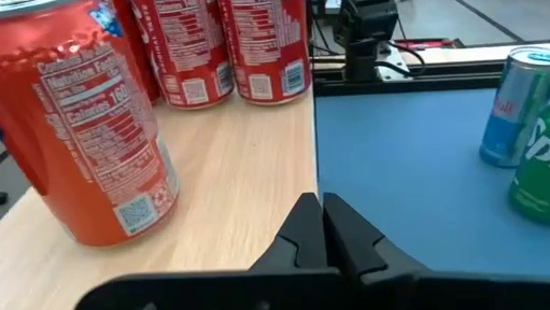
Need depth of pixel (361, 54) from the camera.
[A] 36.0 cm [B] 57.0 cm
B
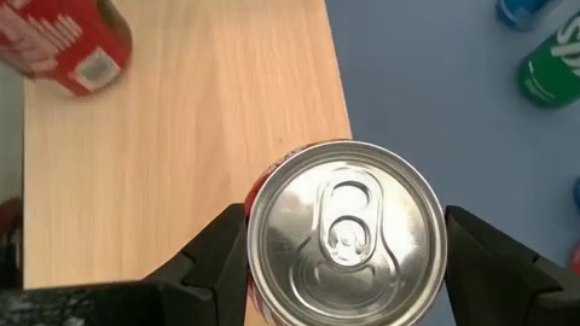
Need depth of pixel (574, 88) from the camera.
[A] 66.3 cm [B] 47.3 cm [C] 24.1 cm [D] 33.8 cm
D
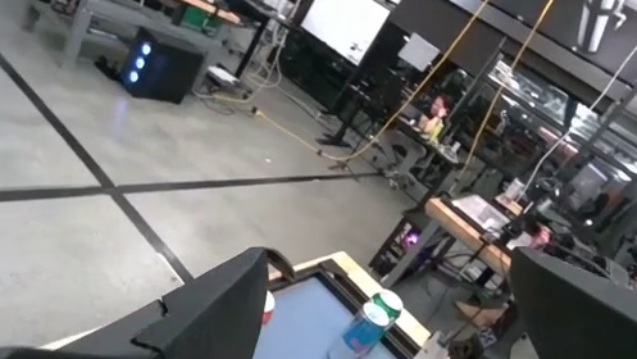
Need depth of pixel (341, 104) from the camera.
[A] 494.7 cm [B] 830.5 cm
A
